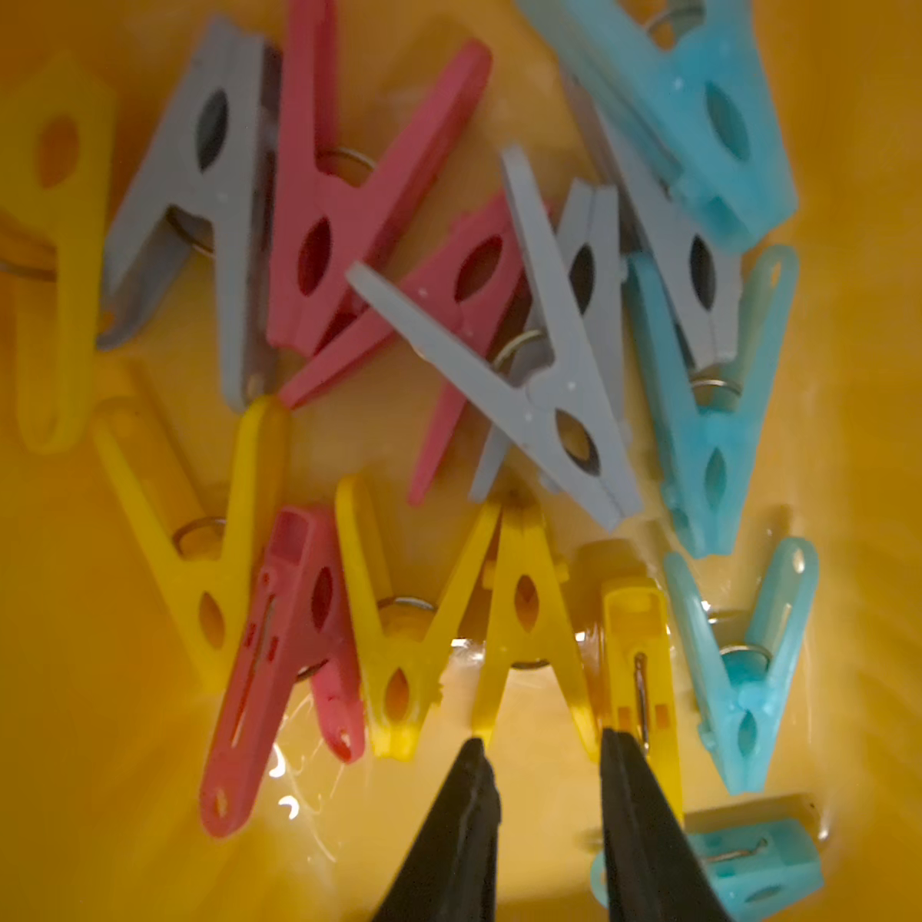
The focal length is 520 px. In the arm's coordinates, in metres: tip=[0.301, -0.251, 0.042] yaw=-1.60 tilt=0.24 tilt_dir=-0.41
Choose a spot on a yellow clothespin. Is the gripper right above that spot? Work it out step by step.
Yellow clothespin: at (526, 631)
Spot straight below the gripper: (519, 674)
Offset right in the picture: about 0.000 m
Offset up in the picture: about 0.018 m
Picture right, in the arm's axes = (cos(yaw), sin(yaw)) = (cos(-1.60), sin(-1.60)) = (-0.029, -1.000)
Picture up, in the arm's axes = (-sin(yaw), cos(yaw)) = (1.000, -0.029)
Move = offset right * picture right + offset up * picture up = 0.000 * (-0.029, -1.000) + 0.018 * (1.000, -0.029) = (0.018, -0.001) m
Goal = tip + move = (0.301, -0.251) + (0.018, -0.001) = (0.319, -0.252) m
Distance to move = sqrt(0.018^2 + (-0.001)^2) = 0.018 m
Lined up (within 0.02 m)? 0.018 < 0.02, so yes
